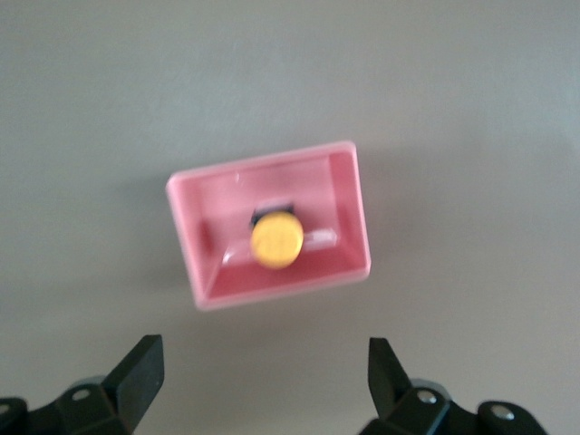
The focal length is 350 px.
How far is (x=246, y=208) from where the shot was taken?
1.104 feet

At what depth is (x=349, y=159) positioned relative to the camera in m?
0.273

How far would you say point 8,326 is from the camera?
13.29 inches

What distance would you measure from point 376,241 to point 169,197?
20.8 cm

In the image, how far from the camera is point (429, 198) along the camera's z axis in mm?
353

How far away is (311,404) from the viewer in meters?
0.387

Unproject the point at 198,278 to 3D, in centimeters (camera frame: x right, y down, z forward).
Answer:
(-7.7, 4.9, 28.8)

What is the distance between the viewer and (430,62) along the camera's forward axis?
326mm

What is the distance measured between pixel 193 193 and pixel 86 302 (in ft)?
0.510

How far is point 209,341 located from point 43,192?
0.692 ft

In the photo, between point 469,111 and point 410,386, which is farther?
point 469,111

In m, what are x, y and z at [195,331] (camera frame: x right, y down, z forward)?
(-0.099, 0.115, 0.357)

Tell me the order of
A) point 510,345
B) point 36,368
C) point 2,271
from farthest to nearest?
point 510,345 > point 36,368 > point 2,271

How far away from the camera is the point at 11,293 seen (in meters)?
0.331

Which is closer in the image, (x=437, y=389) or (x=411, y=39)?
(x=437, y=389)

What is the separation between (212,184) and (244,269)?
8.6 centimetres

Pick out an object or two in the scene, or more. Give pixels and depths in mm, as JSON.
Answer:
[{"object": "yellow button", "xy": [275, 240], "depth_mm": 261}, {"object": "bin", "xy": [357, 208], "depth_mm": 284}]

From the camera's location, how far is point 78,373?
1.162 ft
